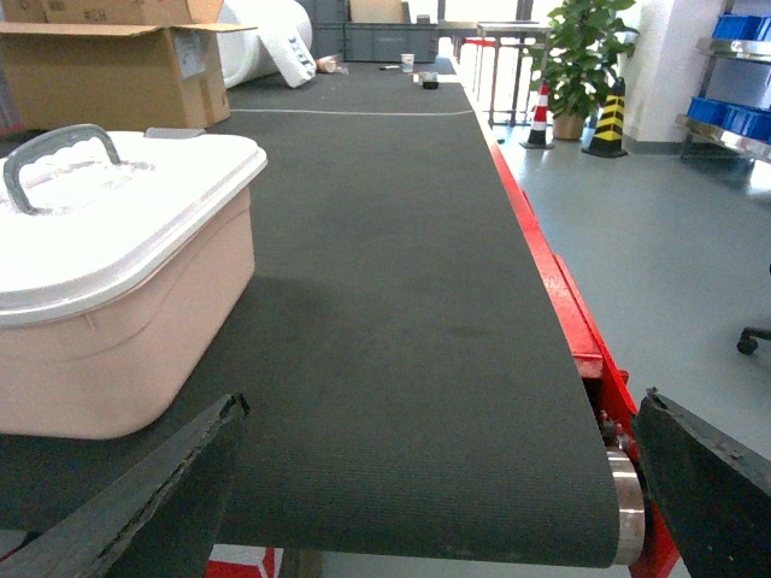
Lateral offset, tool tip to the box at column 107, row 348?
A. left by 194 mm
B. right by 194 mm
A
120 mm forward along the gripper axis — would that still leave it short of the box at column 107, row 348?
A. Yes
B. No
A
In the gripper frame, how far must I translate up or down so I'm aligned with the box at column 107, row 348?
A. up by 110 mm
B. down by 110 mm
B
